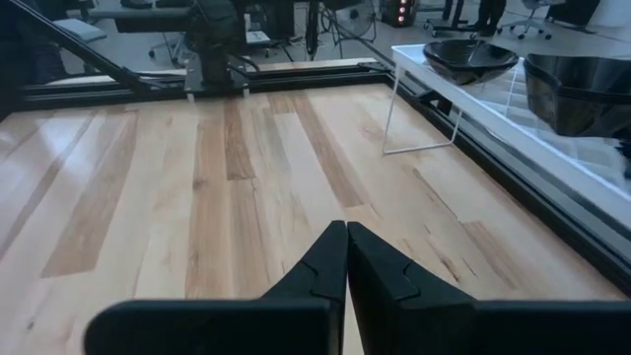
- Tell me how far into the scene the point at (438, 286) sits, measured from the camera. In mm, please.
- Looks like 63 mm.
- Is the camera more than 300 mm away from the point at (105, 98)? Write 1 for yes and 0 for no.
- 1
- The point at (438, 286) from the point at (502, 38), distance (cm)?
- About 490.7 cm.
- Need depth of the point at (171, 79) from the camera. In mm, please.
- I'd say 647 mm.
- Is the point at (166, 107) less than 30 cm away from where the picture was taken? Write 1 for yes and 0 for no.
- 0
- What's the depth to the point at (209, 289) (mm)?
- Looks like 298 mm.
